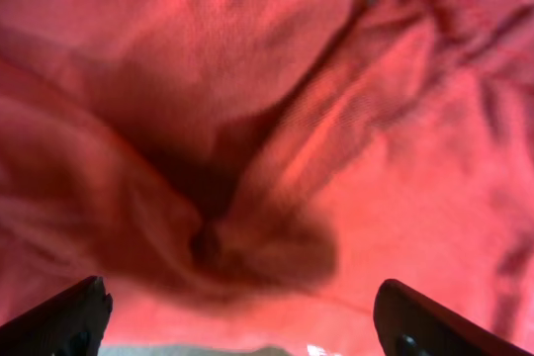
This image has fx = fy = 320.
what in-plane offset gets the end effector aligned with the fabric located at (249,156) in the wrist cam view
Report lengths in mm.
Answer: Right: 3 mm, up: 32 mm
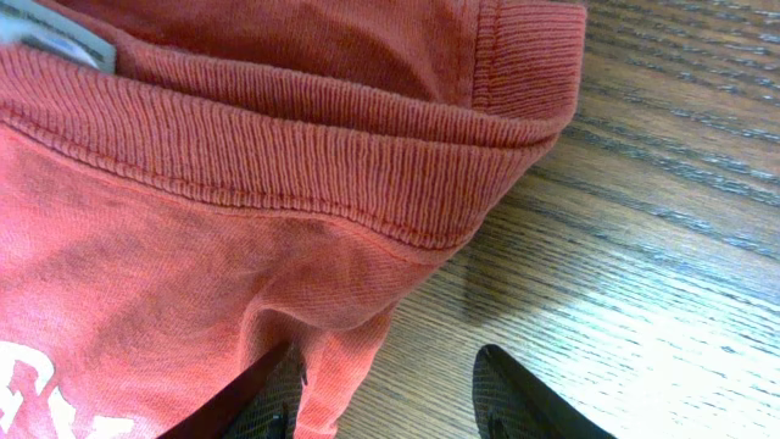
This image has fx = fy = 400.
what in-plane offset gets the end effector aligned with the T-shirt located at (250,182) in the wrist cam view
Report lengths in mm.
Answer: Left: 31 mm, up: 41 mm
